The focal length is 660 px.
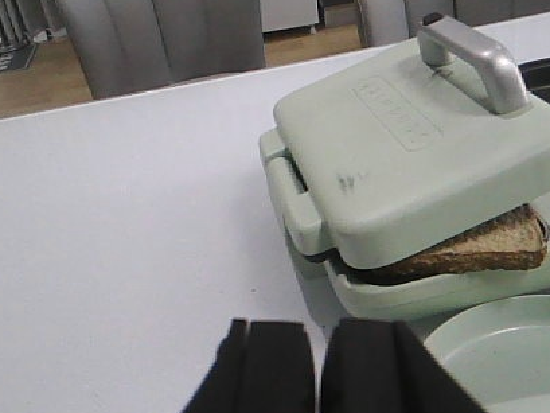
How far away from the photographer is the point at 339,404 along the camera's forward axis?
0.093m

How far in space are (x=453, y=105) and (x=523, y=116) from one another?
2.29 inches

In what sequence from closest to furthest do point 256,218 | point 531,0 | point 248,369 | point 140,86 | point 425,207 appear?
point 248,369 → point 425,207 → point 256,218 → point 531,0 → point 140,86

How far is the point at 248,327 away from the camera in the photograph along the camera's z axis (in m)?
0.112

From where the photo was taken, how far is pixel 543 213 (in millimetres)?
440

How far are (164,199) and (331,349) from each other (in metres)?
0.559

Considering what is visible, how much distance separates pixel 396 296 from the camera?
40.2 cm

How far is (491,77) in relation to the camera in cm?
41.3

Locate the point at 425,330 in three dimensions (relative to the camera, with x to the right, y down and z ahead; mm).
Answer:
(102, 84, 439)

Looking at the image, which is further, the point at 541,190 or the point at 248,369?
the point at 541,190

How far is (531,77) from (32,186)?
51.4cm

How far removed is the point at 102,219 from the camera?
0.637 metres

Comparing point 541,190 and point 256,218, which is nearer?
point 541,190

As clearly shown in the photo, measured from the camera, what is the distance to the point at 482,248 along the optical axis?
394 millimetres

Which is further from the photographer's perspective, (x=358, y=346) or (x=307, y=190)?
(x=307, y=190)

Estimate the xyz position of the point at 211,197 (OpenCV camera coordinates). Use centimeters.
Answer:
(-6.1, -0.9, 64.4)

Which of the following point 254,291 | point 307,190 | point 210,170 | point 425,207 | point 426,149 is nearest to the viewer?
point 425,207

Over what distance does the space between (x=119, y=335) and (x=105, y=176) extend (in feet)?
0.855

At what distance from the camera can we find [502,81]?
1.345 feet

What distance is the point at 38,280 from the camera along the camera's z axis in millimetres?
567

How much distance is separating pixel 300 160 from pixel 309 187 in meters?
0.040

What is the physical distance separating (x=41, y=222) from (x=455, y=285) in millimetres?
414

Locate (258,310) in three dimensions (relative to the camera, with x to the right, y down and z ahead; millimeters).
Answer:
(-12, 77, 491)
